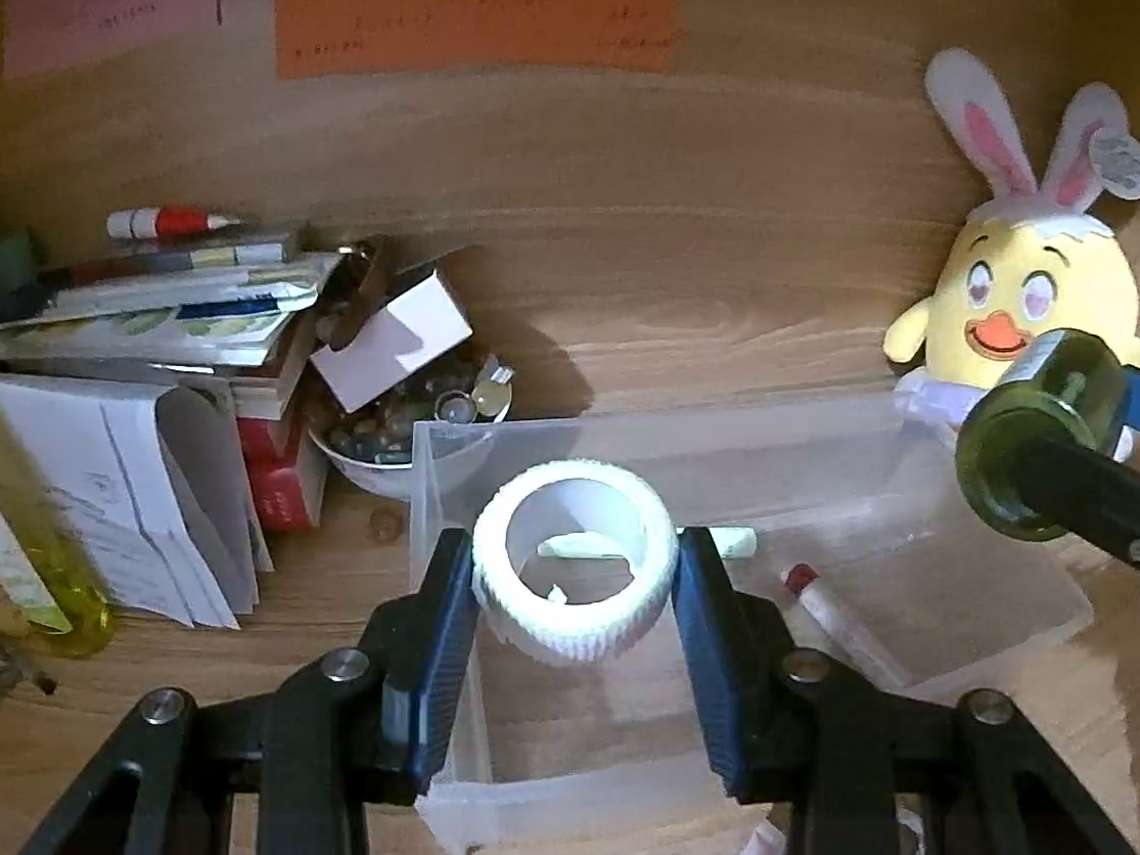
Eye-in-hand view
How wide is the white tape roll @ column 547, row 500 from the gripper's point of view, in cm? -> I'd say 3.6 cm.
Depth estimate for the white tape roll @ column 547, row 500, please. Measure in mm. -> It's 122 mm away.
